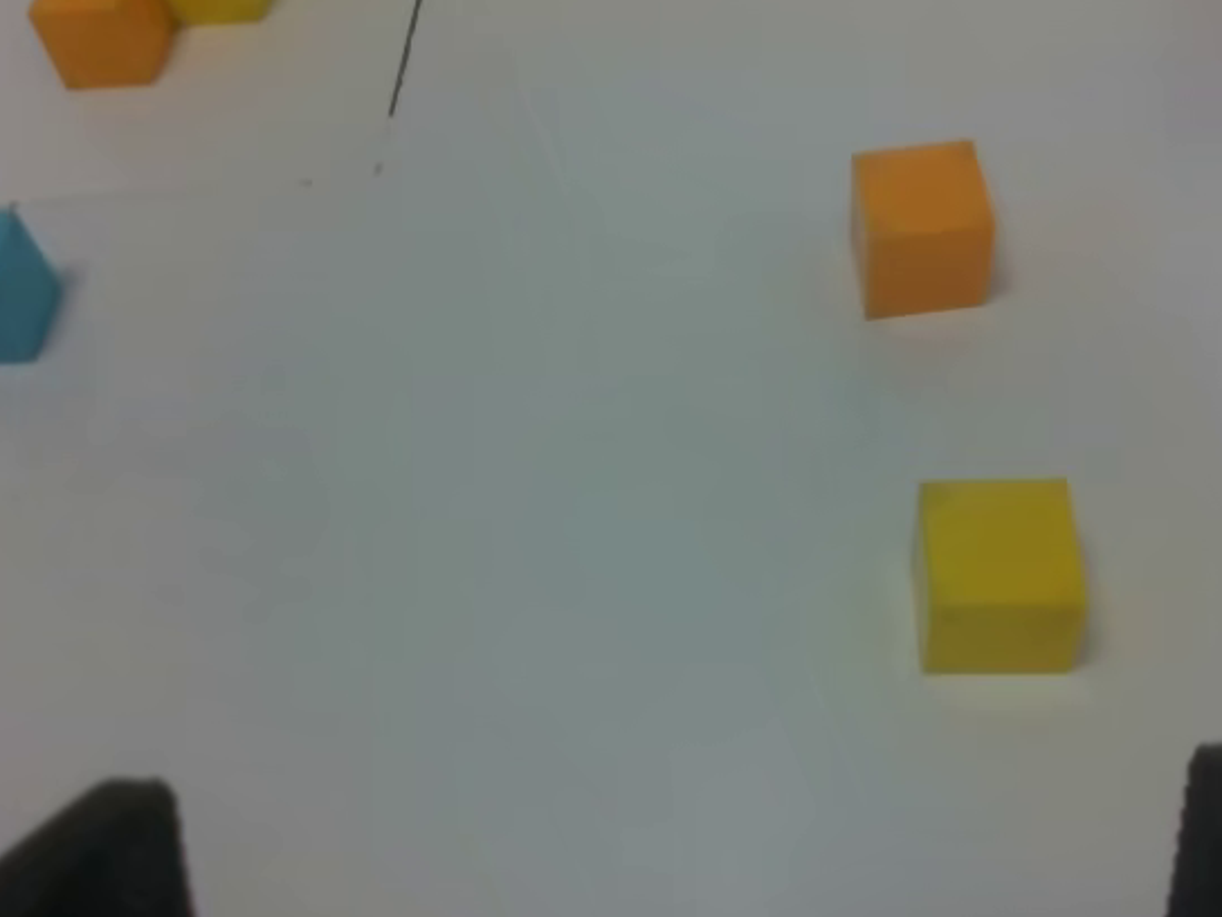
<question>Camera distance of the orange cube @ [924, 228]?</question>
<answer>around 41.9 cm</answer>
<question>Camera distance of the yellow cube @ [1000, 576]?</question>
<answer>around 34.2 cm</answer>
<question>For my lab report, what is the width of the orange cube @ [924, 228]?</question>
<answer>around 4.1 cm</answer>
